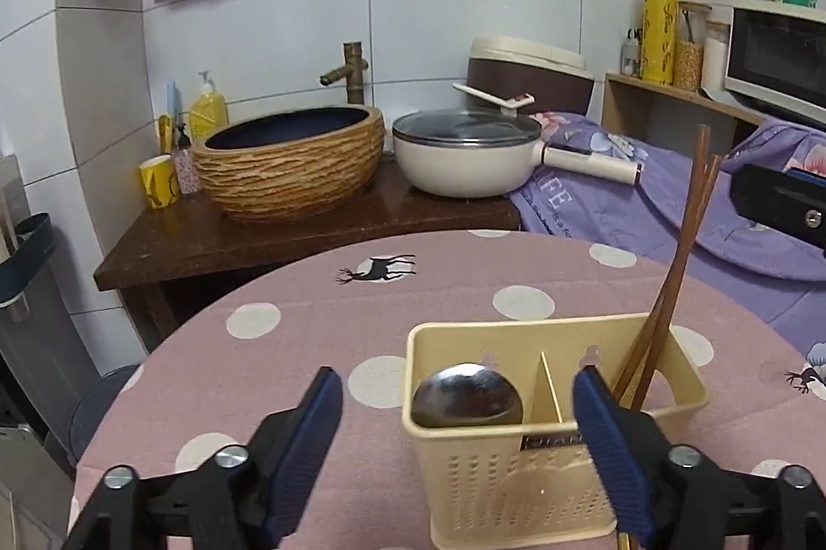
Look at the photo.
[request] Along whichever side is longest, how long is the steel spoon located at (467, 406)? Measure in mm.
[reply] roughly 43 mm
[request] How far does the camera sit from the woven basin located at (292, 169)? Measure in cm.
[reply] roughly 61.9 cm
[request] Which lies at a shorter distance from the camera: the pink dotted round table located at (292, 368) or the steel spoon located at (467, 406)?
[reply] the steel spoon
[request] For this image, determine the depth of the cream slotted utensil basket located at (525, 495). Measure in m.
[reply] roughly 0.195 m
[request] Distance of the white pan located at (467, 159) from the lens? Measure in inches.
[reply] roughly 26.8 in
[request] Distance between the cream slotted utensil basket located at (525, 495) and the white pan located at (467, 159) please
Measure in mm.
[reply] roughly 566 mm
